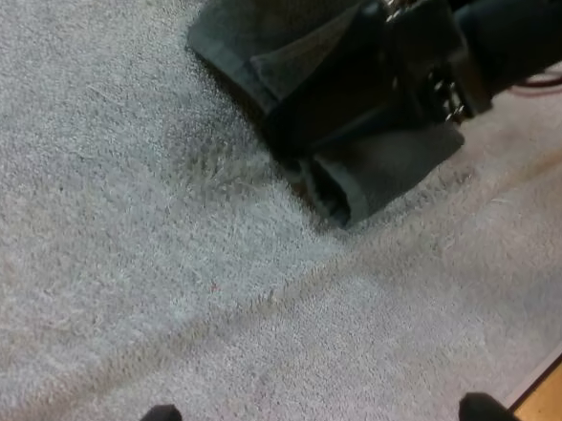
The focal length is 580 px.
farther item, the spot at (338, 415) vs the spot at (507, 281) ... the spot at (507, 281)
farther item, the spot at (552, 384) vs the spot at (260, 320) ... the spot at (552, 384)
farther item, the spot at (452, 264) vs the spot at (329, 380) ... the spot at (452, 264)
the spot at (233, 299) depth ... 305 mm
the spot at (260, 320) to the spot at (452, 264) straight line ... 148 mm
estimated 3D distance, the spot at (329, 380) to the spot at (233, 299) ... 69 mm
